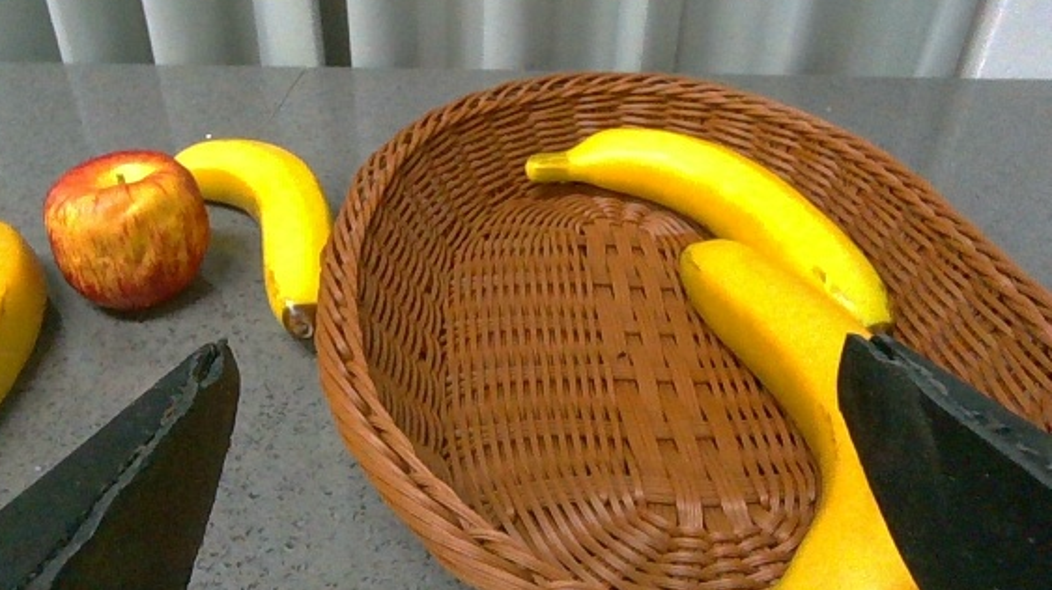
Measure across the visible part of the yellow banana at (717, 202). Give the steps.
True size: about 15.8 cm
Edges: (580, 142), (875, 271)
Size in pixels = sqrt((875 - 580)^2 + (271 - 142)^2) = 322 px
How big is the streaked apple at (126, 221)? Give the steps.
True size: about 7.7 cm
Edges: (106, 153), (152, 305)
Size in pixels = sqrt((152 - 106)^2 + (305 - 153)^2) = 159 px
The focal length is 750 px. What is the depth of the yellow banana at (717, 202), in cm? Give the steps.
Depth = focal length * true size / size in pixels = 750 * 15.8 / 322 = 36.8 cm
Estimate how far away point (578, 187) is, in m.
0.418
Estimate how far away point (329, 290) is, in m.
0.266
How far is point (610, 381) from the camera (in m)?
0.299
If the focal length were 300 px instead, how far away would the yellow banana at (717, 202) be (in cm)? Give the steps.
Depth = focal length * true size / size in pixels = 300 * 15.8 / 322 = 14.7 cm
